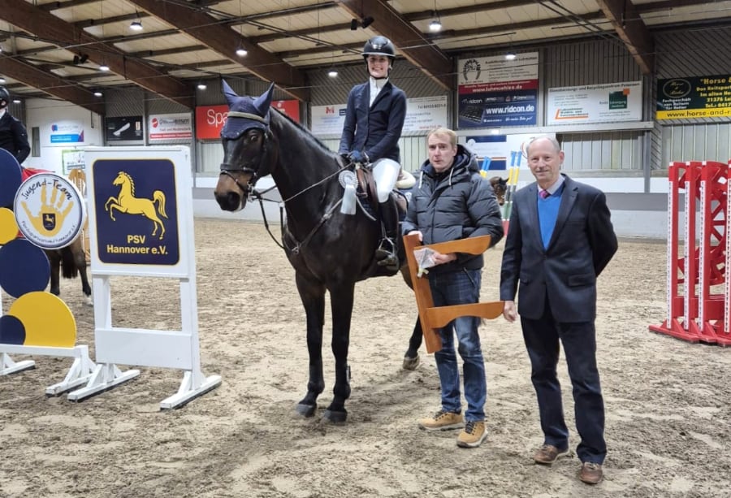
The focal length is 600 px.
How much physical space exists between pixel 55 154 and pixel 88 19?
1072 cm

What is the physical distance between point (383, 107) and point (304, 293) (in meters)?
1.34

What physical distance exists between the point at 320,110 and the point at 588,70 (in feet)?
27.8

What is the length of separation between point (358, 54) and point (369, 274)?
14333mm

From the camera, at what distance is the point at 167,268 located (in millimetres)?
3938

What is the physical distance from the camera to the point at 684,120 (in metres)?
14.6

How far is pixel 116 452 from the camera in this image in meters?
3.14

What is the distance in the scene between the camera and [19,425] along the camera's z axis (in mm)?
3537

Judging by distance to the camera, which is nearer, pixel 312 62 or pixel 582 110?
pixel 582 110

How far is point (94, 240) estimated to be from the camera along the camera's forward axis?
4.08 meters

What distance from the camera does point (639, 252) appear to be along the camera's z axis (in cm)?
1164

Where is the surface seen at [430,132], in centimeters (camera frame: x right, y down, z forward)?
(34, -61, 314)

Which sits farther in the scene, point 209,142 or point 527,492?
point 209,142

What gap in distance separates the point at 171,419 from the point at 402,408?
1.41 metres

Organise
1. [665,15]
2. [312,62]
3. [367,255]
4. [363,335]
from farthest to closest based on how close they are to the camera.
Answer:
[312,62]
[665,15]
[363,335]
[367,255]

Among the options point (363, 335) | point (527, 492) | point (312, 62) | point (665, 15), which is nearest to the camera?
point (527, 492)

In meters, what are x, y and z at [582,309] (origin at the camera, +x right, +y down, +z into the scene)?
(0.95, 0.27, 2.65)

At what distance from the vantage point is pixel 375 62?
3928 millimetres

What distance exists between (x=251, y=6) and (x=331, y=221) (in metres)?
12.9

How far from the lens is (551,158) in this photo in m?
2.66

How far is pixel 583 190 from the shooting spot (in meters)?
2.65

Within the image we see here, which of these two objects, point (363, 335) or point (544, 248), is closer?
point (544, 248)

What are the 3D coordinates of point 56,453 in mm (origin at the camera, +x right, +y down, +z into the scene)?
(-1607, 1065, 3137)
